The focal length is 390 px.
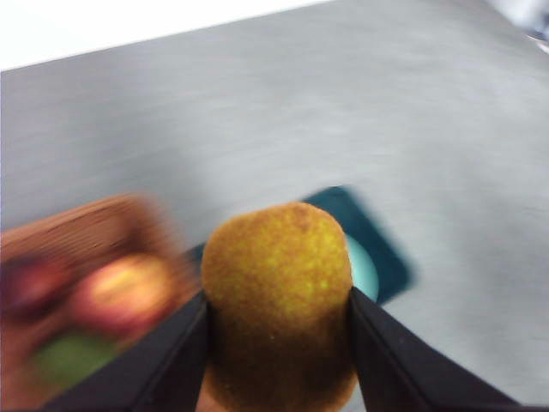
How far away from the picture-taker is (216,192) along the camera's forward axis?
512mm

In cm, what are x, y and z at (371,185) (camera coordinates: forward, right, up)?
(55.7, 13.0, 3.0)

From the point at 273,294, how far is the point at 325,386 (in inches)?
1.19

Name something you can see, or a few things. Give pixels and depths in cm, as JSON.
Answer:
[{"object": "kiwifruit", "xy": [280, 305], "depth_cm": 9.9}]

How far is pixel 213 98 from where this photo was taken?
592mm

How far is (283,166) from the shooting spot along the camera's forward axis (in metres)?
0.550

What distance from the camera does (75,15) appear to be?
1.734 feet

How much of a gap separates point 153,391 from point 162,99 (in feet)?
1.819

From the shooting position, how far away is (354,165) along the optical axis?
572mm

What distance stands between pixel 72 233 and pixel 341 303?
371 mm

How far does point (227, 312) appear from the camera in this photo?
103mm

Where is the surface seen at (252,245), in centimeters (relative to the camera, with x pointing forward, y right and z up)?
(10.4, -0.8, -1.1)

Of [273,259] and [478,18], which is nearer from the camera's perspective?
[273,259]

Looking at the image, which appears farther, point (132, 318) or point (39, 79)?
point (39, 79)

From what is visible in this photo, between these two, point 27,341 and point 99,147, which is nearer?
point 27,341

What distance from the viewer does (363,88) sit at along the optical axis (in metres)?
0.657

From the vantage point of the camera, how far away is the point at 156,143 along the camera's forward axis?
1.752 feet

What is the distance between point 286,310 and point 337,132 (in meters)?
0.527
